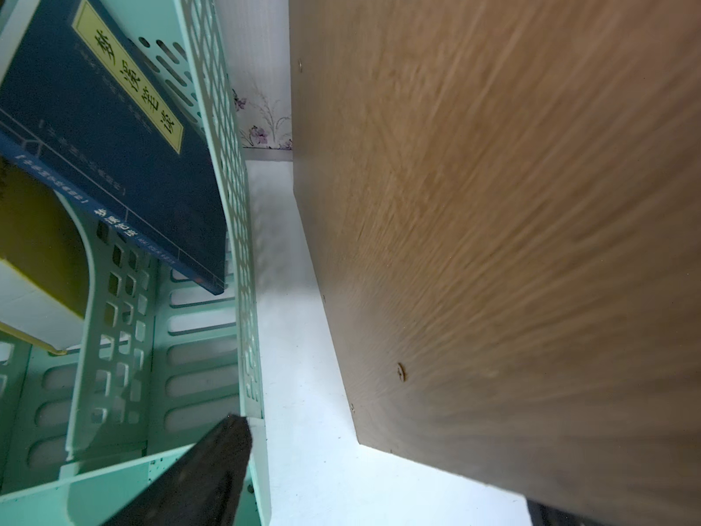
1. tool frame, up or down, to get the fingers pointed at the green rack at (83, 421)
Down
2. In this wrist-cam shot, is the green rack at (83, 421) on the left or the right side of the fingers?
Left
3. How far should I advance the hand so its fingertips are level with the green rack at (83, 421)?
4.4 cm
